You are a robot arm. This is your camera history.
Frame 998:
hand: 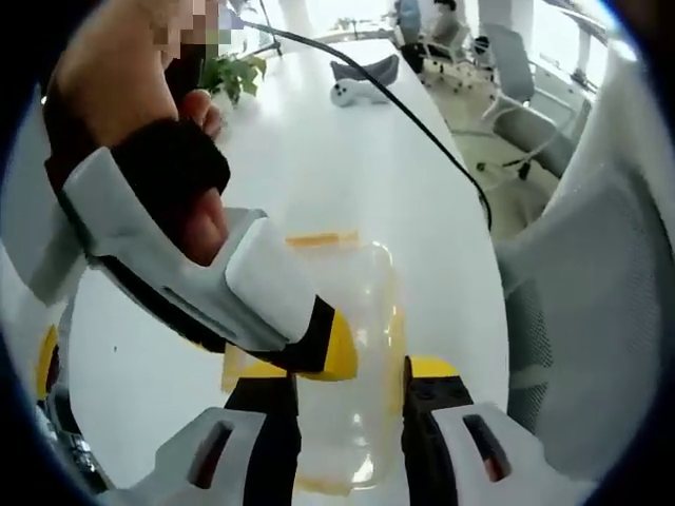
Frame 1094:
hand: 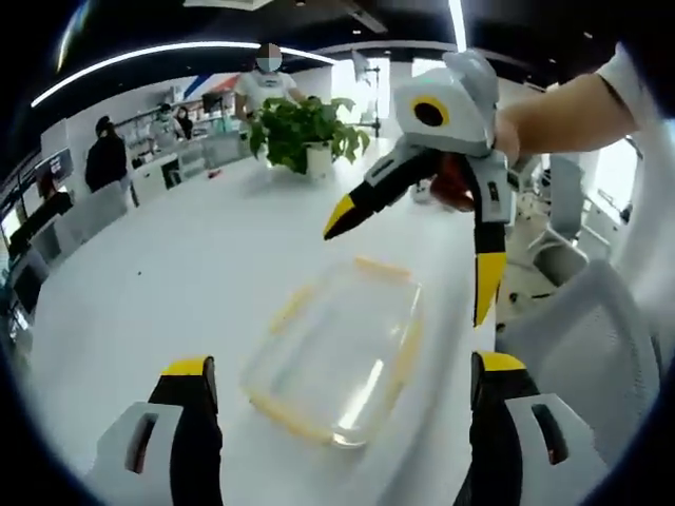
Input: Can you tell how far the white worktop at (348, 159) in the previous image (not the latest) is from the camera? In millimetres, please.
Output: 309 millimetres
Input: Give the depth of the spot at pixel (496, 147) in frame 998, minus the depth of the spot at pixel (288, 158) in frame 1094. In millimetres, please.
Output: 653 millimetres
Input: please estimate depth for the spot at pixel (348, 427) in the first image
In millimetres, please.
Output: 152 millimetres
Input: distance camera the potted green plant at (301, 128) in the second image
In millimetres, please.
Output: 551 millimetres
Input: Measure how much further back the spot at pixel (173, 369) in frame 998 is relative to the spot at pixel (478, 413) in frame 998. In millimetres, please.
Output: 149 millimetres
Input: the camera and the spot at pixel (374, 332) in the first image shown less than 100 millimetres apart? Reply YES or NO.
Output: NO
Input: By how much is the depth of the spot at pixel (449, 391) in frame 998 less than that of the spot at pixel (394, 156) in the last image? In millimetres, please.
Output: 127 millimetres
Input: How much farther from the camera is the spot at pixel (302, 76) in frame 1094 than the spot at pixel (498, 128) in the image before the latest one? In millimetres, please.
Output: 3657 millimetres
